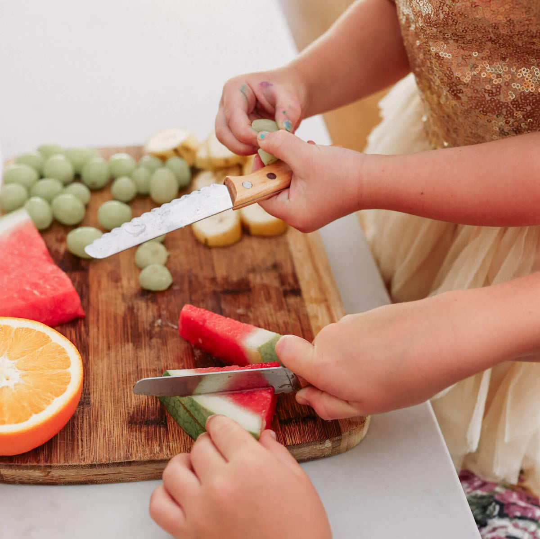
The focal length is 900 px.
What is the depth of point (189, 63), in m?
0.903
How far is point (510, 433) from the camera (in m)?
0.624
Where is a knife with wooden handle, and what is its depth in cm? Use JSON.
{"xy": [193, 209], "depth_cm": 57.4}
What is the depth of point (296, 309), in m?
0.657
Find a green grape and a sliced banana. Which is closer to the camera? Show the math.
Green grape: pixel (81, 240), depth ≈ 66.9 cm
Sliced banana: pixel (173, 144), depth ≈ 75.1 cm
Comparison: 66.9 < 75.1
Closer: green grape
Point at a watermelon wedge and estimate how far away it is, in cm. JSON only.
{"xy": [223, 404], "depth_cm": 55.6}
